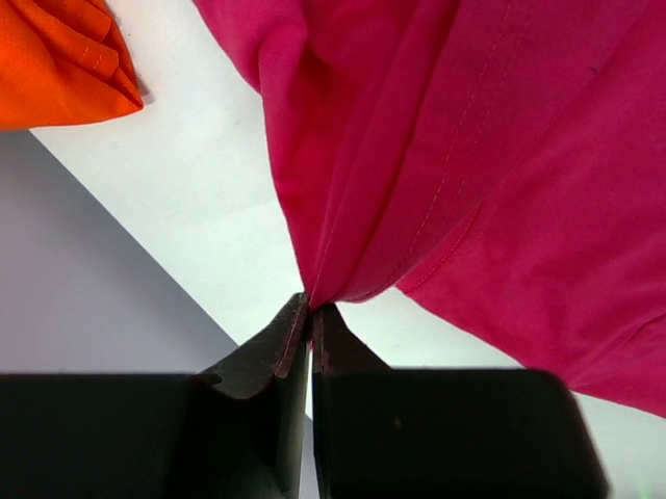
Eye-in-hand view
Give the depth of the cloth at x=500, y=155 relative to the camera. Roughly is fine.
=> About 0.15 meters.
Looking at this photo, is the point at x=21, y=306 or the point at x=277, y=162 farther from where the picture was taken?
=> The point at x=21, y=306.
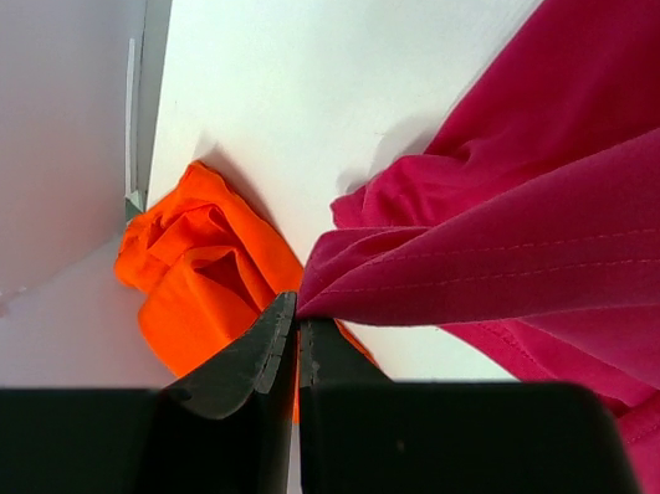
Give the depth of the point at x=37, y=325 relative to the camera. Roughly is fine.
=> About 0.40 meters.
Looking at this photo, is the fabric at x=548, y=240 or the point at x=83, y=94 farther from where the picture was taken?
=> The point at x=83, y=94.
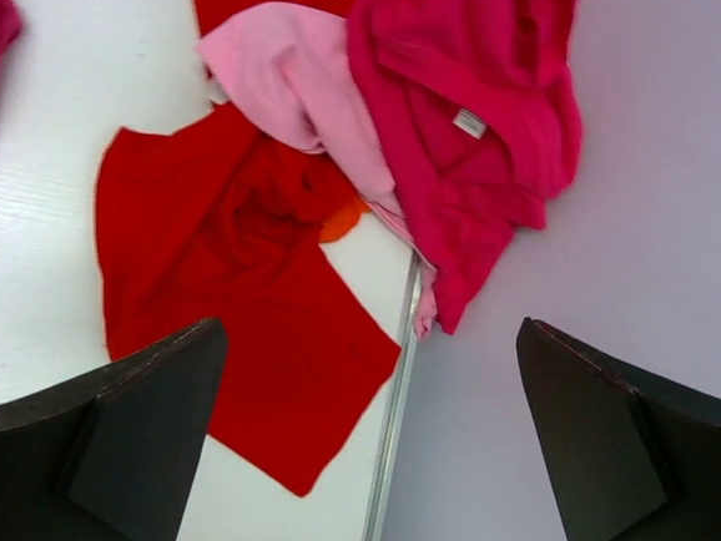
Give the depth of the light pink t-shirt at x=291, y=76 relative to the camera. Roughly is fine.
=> About 0.35 meters.
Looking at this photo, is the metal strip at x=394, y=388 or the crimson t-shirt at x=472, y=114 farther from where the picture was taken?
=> The metal strip.
